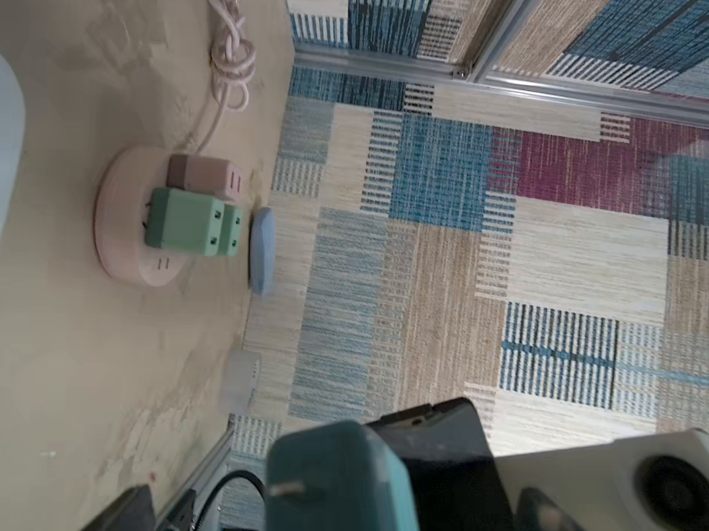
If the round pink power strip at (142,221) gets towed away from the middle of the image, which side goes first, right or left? left
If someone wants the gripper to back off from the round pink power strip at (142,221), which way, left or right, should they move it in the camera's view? right
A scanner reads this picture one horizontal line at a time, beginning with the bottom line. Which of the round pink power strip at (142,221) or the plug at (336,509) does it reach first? the plug
